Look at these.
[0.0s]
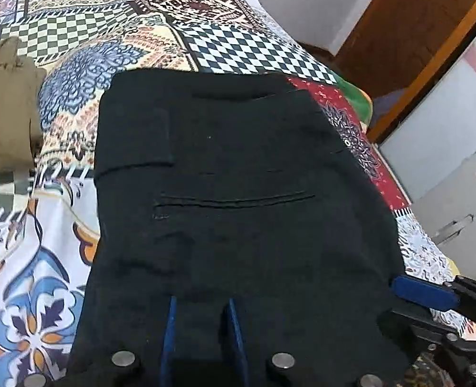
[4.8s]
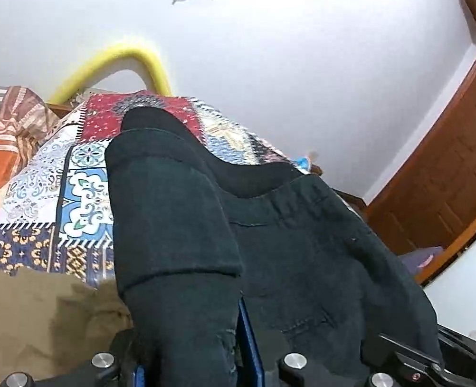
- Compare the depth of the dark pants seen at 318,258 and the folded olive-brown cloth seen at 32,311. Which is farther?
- The folded olive-brown cloth is further.
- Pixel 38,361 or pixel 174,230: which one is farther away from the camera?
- pixel 38,361
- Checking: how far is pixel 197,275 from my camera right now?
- Approximately 3.6 inches.
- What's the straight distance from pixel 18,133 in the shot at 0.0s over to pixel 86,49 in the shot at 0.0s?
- That's roughly 5.8 inches.
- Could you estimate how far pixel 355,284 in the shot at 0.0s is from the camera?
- Somewhere near 6.2 inches.
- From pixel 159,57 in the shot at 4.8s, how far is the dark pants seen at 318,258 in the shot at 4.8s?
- That's roughly 49.7 inches.
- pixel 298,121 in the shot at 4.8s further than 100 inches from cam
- no
